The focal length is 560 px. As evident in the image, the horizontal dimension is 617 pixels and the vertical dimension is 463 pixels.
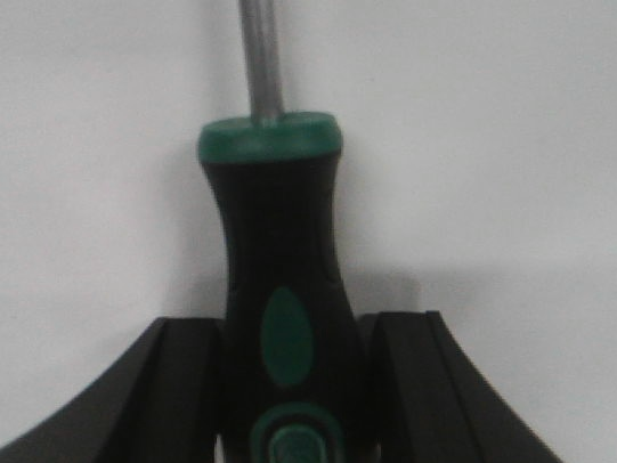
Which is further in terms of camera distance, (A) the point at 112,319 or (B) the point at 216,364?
(A) the point at 112,319

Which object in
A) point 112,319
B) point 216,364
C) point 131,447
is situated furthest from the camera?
point 112,319

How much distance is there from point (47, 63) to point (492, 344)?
10.6 cm

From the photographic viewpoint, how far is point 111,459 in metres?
0.069

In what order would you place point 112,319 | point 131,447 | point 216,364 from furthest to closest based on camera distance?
point 112,319 → point 216,364 → point 131,447

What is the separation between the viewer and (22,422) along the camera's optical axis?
0.126m

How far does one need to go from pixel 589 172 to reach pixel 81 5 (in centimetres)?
10.2

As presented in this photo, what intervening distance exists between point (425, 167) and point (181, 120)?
0.049 metres

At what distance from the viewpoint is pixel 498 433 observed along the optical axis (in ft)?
0.241

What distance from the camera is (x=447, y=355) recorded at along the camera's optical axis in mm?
91

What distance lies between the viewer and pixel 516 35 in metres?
0.106

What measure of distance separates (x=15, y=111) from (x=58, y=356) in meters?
0.051

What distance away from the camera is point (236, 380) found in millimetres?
96

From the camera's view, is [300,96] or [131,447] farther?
[300,96]

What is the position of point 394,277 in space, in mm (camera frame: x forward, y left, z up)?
(118, -18, -10)

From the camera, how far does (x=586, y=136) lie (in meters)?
0.112

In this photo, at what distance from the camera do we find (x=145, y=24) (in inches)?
4.02

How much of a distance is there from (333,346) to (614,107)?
0.072 meters

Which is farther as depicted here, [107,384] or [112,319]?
[112,319]

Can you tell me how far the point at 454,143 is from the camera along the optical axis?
0.111 metres

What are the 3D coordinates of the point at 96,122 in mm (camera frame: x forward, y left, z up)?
(107, 41, 21)

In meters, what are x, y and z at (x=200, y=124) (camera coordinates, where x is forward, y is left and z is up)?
(0.108, 0.021, 0.021)
